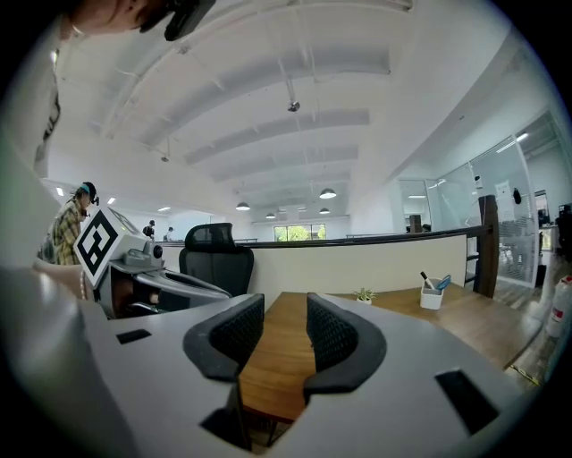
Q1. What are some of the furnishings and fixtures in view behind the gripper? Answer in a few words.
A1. Office chair, partition, hanging lamps, glass walls

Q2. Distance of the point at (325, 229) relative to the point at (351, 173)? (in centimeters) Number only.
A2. 249

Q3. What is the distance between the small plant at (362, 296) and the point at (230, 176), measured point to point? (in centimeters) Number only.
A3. 549

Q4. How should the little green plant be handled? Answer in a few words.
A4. Gently, without crushing its leaves

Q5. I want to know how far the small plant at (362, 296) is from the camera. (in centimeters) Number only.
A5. 48

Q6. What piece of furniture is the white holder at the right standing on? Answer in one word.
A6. Desk

